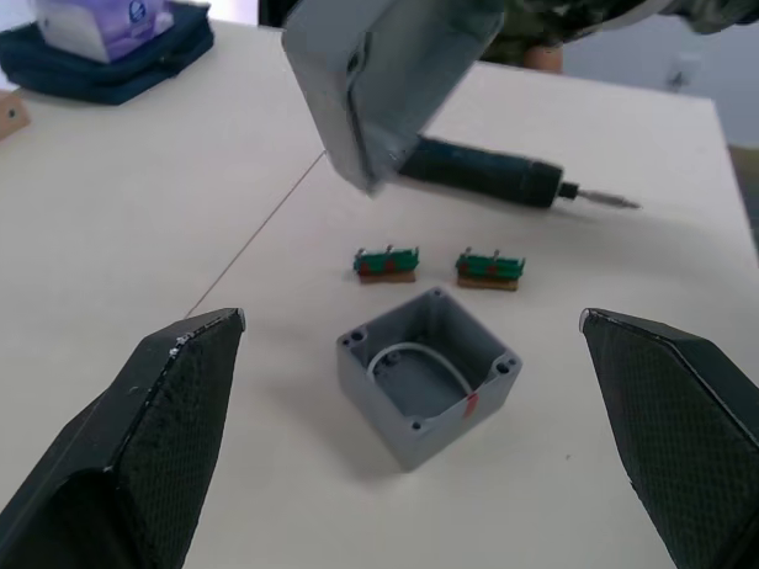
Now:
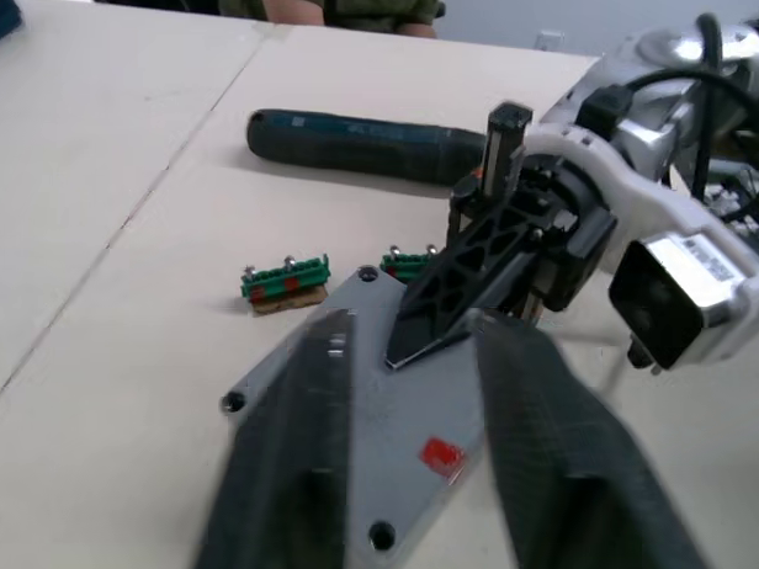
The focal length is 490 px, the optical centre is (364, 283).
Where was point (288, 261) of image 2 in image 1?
[390, 248]
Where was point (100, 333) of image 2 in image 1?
[256, 279]
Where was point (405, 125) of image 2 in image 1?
[498, 153]
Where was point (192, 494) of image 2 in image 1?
[306, 388]
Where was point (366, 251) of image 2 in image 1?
[448, 249]
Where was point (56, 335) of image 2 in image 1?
[228, 277]
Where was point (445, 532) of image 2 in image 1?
[468, 446]
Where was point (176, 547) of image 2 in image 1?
[293, 416]
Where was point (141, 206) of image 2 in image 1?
[288, 195]
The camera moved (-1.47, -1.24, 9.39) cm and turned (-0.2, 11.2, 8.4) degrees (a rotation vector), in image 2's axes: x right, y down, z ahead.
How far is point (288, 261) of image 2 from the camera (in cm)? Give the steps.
In image 1: (390, 248)
Lens distortion: small
Without the rotation = (390, 248) rotated by (0.2, -11.2, -8.4) degrees = (288, 250)
Parallax in y = 250 - 261 = -11 px
Pixels from centre = 250 - 283 = -33 px
Depth = (focal length · move down - pixels from centre · move ahead) / parallax = (490 · (-1.24) - (-33) · 9.39) / (-11) = (-607.6 - (-309.87)) / (-11) = -297.73 / (-11) = 27.1 cm
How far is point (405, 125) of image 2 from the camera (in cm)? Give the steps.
In image 1: (498, 153)
Lens distortion: small
Without the rotation = (498, 153) rotated by (0.2, -11.2, -8.4) degrees = (380, 144)
Parallax in x = 380 - 405 = -25 px
Pixels from centre = 380 - 364 = 16 px
Depth = (focal length · move right - pixels from centre · move ahead) / parallax = (490 · (-1.47) - 16 · 9.39) / (-25) = (-720.3 - 150.24) / (-25) = -870.54 / (-25) = 34.8 cm
